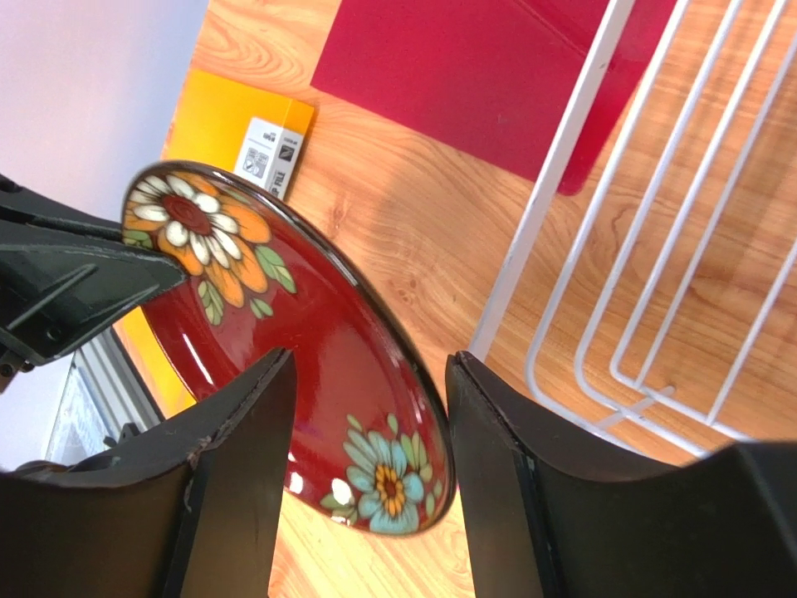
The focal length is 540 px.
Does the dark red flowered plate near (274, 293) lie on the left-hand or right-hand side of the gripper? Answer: Left
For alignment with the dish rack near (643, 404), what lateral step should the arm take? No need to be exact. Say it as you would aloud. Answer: Right by thirteen centimetres
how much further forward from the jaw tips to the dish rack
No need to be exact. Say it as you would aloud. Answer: Four centimetres
